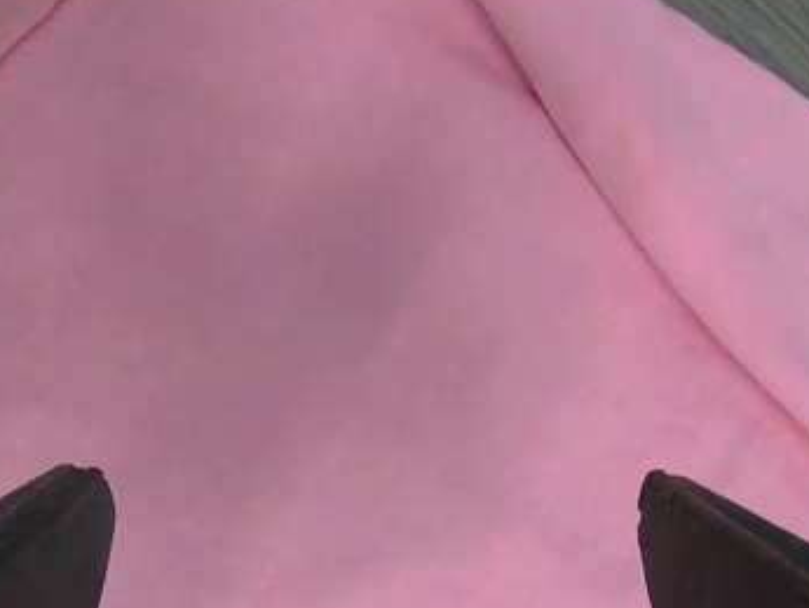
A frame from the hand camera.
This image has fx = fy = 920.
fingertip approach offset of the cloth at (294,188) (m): 0.08
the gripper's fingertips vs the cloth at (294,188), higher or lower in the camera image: lower
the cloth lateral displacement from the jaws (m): left: 0.02
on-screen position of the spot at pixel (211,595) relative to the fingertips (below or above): below
